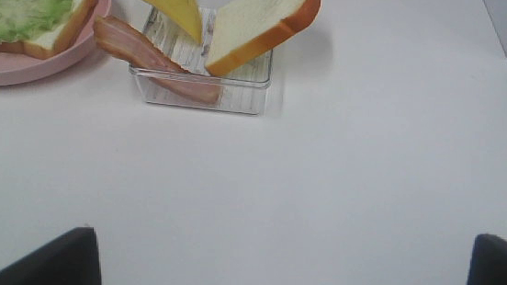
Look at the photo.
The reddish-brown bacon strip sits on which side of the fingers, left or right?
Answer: left
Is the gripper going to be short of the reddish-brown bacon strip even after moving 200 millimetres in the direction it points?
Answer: yes
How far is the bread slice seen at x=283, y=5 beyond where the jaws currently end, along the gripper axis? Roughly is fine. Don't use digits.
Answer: three hundred sixty-two millimetres
